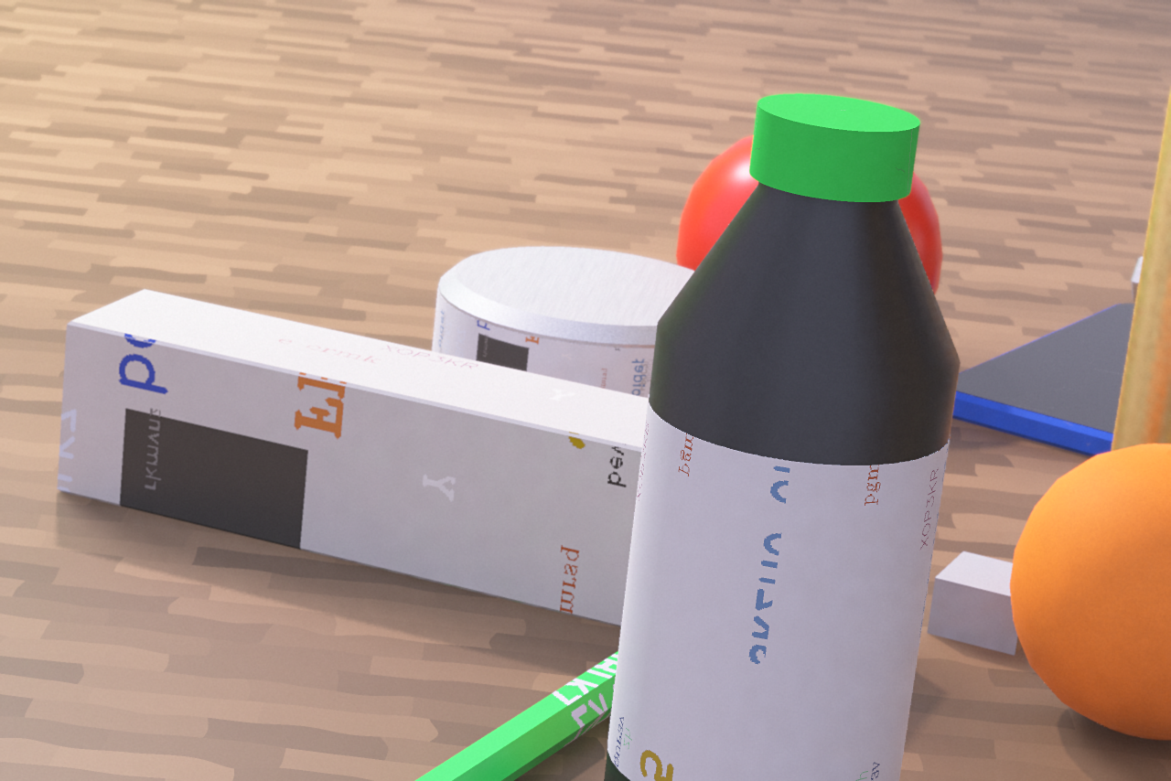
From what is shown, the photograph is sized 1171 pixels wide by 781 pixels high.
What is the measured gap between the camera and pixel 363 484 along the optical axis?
0.720m

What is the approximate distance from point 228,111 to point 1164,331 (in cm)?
49.1

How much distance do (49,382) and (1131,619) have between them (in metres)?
0.323

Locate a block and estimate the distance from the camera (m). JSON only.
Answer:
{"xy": [974, 604], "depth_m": 0.716}

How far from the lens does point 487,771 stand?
603 millimetres

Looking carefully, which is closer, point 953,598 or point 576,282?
point 953,598

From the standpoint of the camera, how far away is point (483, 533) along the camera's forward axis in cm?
71.2

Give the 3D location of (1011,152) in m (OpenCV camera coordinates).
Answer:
(0.171, -0.096, 1.247)

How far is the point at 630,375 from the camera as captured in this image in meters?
0.817

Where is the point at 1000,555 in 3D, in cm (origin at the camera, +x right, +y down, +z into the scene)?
(10.4, 4.2, 78.0)

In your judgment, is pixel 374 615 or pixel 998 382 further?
pixel 998 382

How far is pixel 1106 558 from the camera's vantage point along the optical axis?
0.648 meters

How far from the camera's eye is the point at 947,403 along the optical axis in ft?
1.869

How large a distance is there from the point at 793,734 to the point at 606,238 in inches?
19.18

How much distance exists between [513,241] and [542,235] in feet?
0.052

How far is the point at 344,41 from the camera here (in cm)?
131.9

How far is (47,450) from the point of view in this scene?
2.559 ft

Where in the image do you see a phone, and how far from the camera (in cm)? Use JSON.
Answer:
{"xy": [1054, 385], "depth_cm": 90.2}

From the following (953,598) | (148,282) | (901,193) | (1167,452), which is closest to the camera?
(901,193)
